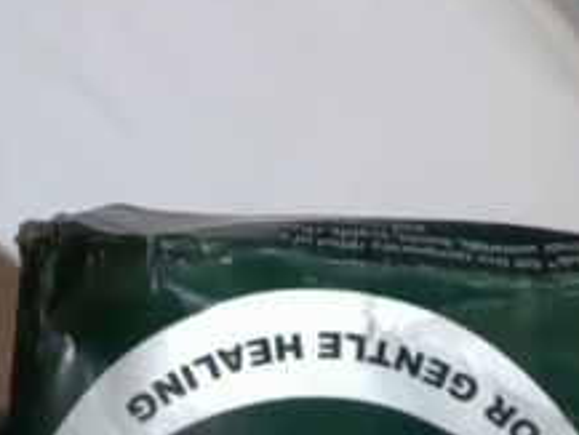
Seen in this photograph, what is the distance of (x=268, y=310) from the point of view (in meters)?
0.073

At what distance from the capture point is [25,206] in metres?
0.560

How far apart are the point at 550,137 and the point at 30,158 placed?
0.309 metres

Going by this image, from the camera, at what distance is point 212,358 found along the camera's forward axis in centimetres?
7.3

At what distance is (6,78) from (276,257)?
46.9 centimetres

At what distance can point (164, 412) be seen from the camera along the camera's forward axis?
7.3 centimetres

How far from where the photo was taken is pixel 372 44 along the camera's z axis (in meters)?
0.449

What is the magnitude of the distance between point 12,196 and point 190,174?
123 millimetres

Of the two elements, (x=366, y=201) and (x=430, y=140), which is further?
(x=366, y=201)

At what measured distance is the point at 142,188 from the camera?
0.533 meters

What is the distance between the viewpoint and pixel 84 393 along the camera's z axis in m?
0.074

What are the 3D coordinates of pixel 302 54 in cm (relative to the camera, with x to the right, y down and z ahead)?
(0.7, -8.7, 46.0)

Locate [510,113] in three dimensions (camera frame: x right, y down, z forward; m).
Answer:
(0.119, -0.056, 0.457)

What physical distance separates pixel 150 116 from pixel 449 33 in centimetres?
17.8

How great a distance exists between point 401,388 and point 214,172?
44.9 centimetres

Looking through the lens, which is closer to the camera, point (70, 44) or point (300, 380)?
point (300, 380)

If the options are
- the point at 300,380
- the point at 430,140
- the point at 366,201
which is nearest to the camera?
the point at 300,380

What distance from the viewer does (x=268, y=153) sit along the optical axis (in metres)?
0.501

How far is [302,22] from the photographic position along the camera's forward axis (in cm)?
44.9

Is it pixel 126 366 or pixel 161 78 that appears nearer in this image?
pixel 126 366

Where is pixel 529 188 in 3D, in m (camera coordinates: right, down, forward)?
(0.135, -0.017, 0.482)

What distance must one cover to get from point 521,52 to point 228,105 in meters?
0.163

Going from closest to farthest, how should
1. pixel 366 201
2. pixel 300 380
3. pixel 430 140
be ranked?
pixel 300 380, pixel 430 140, pixel 366 201
